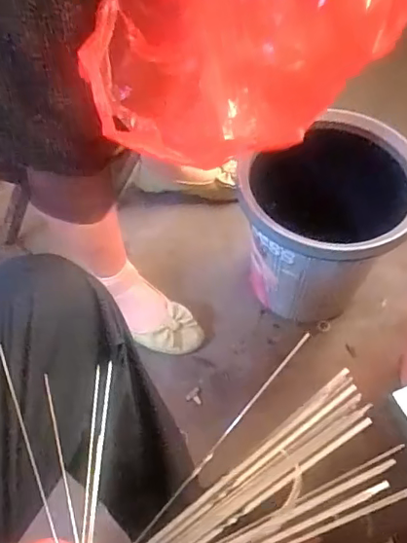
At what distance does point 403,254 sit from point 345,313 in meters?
0.235

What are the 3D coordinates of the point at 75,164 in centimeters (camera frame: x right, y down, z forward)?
(-16.3, -13.5, 69.9)

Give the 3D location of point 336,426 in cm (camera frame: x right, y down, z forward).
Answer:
(7.5, 8.7, 30.6)

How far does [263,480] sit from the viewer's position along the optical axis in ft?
1.005

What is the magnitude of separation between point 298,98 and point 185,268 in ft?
1.426

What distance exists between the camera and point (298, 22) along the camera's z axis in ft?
2.004

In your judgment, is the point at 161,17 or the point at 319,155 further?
the point at 319,155

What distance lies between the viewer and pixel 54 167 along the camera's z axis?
70.0 cm

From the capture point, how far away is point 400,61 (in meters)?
1.160

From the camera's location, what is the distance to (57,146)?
2.199ft

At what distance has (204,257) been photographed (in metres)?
1.046

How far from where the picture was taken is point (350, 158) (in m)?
0.858

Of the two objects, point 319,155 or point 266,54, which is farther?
point 319,155

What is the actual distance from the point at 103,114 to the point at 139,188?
0.571m

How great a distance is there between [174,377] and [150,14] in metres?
0.526

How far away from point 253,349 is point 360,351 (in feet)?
0.579

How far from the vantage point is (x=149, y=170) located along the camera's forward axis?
105.6 centimetres

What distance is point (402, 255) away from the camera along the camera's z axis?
42.24 inches

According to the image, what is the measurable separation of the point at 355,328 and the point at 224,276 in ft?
0.834

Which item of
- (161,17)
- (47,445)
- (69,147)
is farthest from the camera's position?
(69,147)

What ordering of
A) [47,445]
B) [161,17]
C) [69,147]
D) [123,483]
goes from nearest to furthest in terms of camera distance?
1. [47,445]
2. [123,483]
3. [161,17]
4. [69,147]

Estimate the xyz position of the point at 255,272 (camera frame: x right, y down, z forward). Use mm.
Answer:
(87, 3, 916)

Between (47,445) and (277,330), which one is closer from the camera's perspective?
(47,445)
